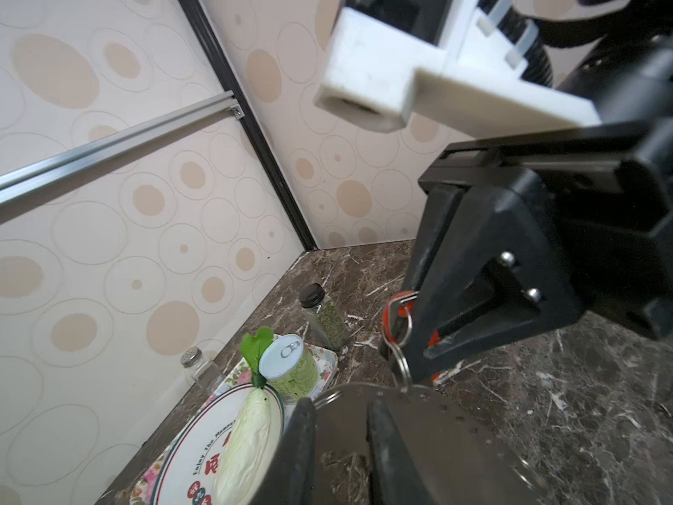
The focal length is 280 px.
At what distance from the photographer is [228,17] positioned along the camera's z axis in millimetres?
643

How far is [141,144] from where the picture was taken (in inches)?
21.20

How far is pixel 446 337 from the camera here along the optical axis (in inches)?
4.92

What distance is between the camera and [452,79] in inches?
3.27

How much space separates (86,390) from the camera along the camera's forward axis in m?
0.478

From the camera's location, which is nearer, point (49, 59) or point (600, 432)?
point (600, 432)

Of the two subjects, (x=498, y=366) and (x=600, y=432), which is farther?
(x=498, y=366)

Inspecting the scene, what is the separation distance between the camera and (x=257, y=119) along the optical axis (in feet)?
2.493

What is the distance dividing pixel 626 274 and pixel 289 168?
2.576 feet

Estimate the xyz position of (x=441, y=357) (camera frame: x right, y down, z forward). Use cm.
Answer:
(4.5, 4.2, 12.0)

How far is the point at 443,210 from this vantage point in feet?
0.397

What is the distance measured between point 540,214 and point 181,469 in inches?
20.42

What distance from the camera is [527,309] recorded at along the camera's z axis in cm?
11.4

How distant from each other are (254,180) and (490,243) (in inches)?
29.96

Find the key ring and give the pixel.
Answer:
(401, 366)

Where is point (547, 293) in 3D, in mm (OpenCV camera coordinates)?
(80, 15, 106)

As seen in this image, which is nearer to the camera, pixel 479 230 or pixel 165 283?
pixel 479 230

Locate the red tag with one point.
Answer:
(385, 315)
